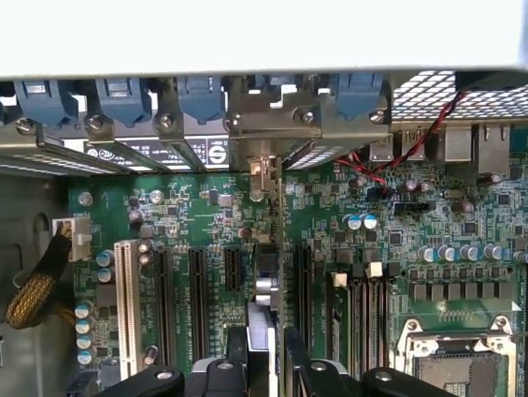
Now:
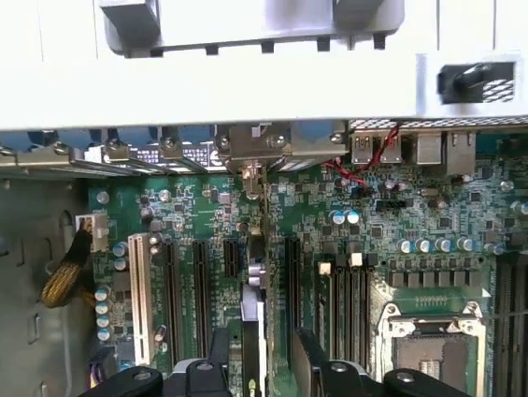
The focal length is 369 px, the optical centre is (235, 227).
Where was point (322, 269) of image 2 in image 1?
[338, 280]
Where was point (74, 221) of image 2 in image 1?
[50, 225]
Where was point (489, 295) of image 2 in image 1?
[519, 309]
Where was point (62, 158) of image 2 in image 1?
[27, 140]
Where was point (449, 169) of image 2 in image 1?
[480, 167]
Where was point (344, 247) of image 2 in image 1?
[360, 256]
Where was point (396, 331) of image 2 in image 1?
[418, 351]
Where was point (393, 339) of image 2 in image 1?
[415, 359]
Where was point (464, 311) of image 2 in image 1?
[493, 327]
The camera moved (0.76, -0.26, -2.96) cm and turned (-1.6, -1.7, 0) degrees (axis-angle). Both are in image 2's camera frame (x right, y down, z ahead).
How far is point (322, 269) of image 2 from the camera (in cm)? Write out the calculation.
Match in image 1: (338, 280)
Lens distortion: small
Without the rotation = (338, 280) rotated by (1.6, 1.7, 0) degrees = (350, 270)
Parallax in x = 350 - 322 = 28 px
Pixels from centre = 350 - 235 = 115 px
Depth = (focal length * move right - pixels from centre * move ahead) / parallax = (369 * 0.76 - 115 * (-2.96)) / 28 = (280.44 - (-340.4)) / 28 = 620.84 / 28 = 22.2 cm
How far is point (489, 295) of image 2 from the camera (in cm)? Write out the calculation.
Match in image 1: (519, 309)
Lens distortion: small
Without the rotation = (519, 309) rotated by (1.6, 1.7, 0) degrees = (535, 300)
Parallax in x = 535 - 489 = 46 px
Pixels from centre = 535 - 235 = 300 px
Depth = (focal length * move right - pixels from centre * move ahead) / parallax = (369 * 0.76 - 300 * (-2.96)) / 46 = (280.44 - (-888)) / 46 = 1168.44 / 46 = 25.4 cm
